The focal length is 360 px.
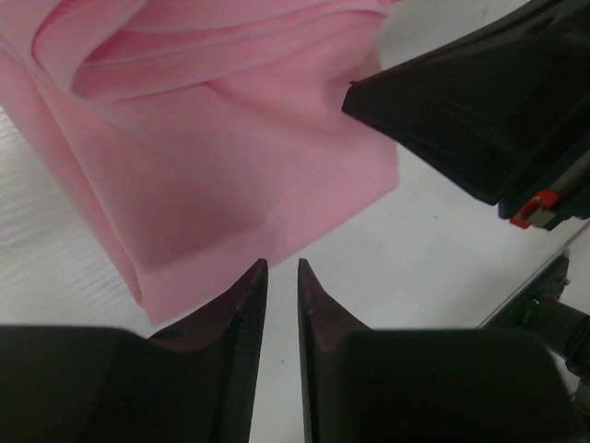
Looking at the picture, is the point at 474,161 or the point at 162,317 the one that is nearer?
the point at 474,161

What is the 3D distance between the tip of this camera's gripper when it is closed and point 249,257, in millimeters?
62

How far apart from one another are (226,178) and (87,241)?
0.232ft

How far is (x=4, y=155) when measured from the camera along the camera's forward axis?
140 mm

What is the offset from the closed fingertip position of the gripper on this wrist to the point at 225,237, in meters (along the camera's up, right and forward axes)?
(0.010, -0.031, 0.043)

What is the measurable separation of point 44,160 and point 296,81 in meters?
0.120

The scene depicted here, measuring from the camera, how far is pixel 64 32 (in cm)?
11.4

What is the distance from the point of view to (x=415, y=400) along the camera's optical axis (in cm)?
3.0

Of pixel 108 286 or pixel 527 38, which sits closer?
pixel 527 38

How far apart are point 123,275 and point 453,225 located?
0.910 ft

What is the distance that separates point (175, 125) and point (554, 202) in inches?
6.06

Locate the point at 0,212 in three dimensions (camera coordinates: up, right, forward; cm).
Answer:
(0.5, -11.9, 14.5)

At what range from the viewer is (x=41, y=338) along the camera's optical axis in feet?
0.111

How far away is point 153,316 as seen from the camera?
0.619ft

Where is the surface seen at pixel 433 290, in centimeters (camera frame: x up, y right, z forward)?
(-6.3, 13.4, 34.8)

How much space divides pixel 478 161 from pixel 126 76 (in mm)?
143

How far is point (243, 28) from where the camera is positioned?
0.148m

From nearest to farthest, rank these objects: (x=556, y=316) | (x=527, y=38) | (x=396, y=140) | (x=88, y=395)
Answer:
(x=88, y=395) → (x=527, y=38) → (x=396, y=140) → (x=556, y=316)

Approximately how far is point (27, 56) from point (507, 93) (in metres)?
0.166

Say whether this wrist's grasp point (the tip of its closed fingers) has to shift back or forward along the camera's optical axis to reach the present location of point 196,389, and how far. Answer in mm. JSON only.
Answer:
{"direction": "back", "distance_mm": 96}

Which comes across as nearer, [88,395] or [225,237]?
[88,395]

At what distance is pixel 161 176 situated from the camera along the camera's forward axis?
0.540 feet

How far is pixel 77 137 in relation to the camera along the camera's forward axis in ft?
0.469

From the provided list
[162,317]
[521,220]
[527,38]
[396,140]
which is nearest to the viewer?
[527,38]

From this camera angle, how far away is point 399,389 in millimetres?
31

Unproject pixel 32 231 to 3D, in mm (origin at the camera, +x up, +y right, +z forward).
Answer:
(-3, -112, 153)

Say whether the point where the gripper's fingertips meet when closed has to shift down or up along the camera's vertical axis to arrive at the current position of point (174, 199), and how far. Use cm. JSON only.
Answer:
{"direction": "up", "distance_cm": 2.9}
